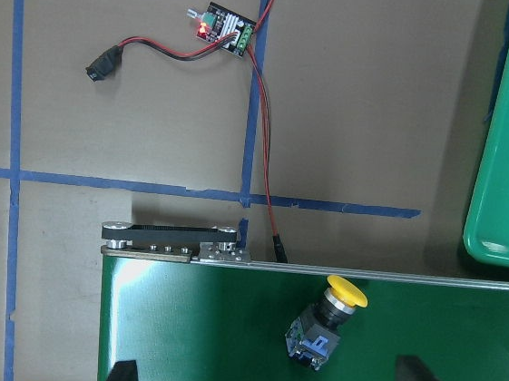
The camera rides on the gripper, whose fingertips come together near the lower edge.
the green tray seen at 491,232 L/R of the gripper: Right.
remaining stroke from the fingertips to the yellow button: 18.1 centimeters.
camera depth of the green tray seen at 491,232: 43.9 centimeters.
sideways offset of the yellow button from fingertips: 7.8 centimeters right.
